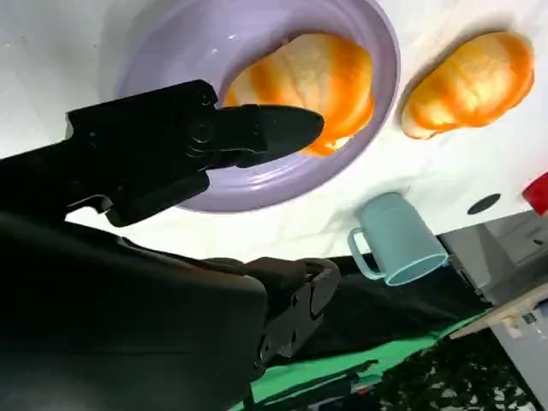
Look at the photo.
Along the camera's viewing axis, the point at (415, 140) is 34.2 cm out.
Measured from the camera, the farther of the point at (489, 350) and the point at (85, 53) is the point at (489, 350).
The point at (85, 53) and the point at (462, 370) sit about 408.4 cm from each other.
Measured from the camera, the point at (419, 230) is 38.5 cm away.
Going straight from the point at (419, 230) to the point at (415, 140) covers 10.7 cm.
